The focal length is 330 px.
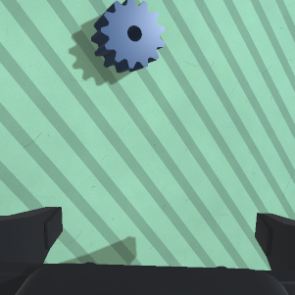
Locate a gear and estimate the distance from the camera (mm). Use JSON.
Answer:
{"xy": [119, 37], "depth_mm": 158}

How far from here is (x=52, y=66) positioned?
0.168 m

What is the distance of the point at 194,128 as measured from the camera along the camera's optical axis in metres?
0.201

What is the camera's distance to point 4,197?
0.165 m

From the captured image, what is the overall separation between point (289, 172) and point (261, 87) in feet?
0.215

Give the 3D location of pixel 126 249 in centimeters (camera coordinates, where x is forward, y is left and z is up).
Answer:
(19.2, 1.2, -6.0)

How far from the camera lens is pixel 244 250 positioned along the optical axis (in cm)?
22.5

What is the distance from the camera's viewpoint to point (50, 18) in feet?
0.543

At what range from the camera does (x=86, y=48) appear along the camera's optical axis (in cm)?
17.3

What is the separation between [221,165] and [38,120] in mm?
113

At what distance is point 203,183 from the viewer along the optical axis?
0.207 metres

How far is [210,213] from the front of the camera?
8.33 inches

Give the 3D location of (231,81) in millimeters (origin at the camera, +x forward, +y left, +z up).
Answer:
(208, -53, 42)
